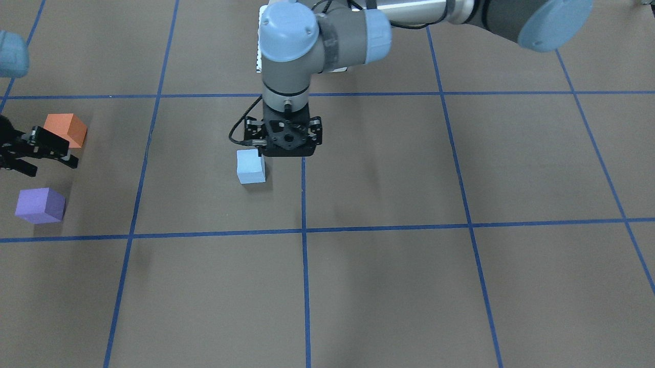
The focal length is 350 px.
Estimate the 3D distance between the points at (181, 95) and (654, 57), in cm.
146.0
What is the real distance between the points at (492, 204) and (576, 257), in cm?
22.3
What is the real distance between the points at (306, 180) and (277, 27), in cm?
48.4
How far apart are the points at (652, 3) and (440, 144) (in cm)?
96.0
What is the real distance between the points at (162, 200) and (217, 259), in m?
0.203
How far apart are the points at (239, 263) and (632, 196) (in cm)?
101.3
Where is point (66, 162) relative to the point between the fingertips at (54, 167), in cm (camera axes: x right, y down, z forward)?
4.5, -0.9, -2.9
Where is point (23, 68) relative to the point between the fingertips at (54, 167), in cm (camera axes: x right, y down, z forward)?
0.6, -16.1, -7.4
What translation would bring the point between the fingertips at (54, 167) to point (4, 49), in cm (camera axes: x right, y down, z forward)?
0.4, -18.2, -10.6
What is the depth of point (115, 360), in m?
0.705
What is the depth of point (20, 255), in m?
0.780
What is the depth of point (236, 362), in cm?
71.6
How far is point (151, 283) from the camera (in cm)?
77.0
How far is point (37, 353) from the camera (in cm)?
70.3
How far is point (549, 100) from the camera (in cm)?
102.8
